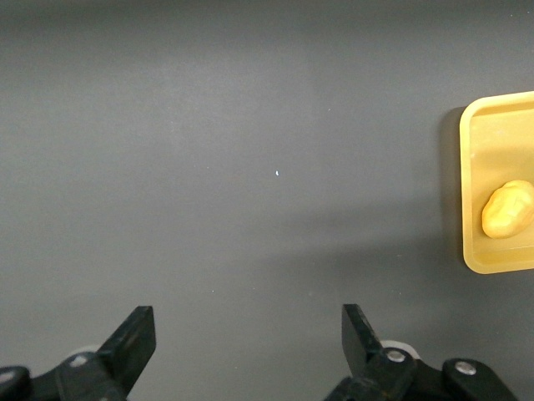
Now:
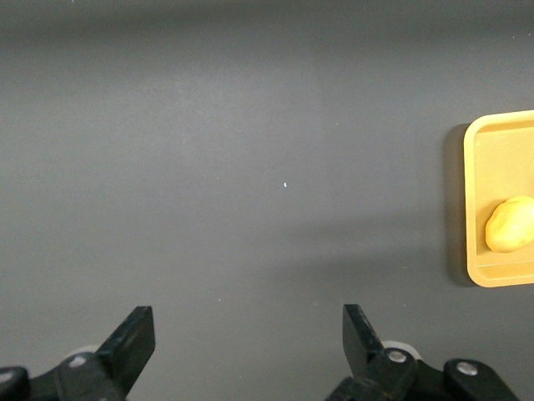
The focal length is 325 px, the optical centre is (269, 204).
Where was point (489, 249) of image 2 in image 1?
[485, 235]
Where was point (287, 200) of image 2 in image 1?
[279, 189]
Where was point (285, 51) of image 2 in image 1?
[275, 34]
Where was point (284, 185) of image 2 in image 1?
[276, 173]
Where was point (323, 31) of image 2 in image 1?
[313, 12]
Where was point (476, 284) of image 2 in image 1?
[472, 271]
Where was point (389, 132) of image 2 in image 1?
[383, 117]
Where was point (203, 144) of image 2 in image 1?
[192, 132]
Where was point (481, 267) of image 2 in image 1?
[477, 254]
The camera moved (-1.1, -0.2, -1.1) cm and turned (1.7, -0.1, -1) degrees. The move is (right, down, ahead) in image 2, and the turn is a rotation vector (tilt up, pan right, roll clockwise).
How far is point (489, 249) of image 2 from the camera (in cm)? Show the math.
Match in image 1: (485, 235)
Lens distortion: small
With the camera's turn undone = (485, 235) rotated by (-1.7, 0.1, 1) degrees = (486, 249)
Disparity in x = 486 − 489 = -3 px, too small to triangulate
Depth by eye ≈ 51.9 cm
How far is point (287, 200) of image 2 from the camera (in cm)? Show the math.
Match in image 1: (279, 189)
Lens distortion: small
With the camera's turn undone = (279, 189) rotated by (-1.7, 0.1, 1) degrees = (280, 199)
Disparity in x = 280 − 287 = -7 px, too small to triangulate
Depth by eye ≈ 51.8 cm
